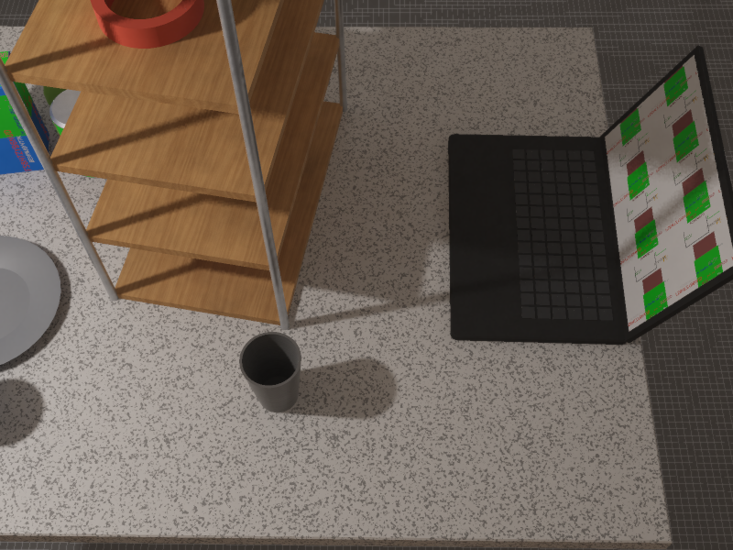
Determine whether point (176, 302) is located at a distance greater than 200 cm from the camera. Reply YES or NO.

NO

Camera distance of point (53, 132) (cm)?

130.3

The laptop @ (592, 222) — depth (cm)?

119.9

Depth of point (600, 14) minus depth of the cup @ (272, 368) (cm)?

133.4

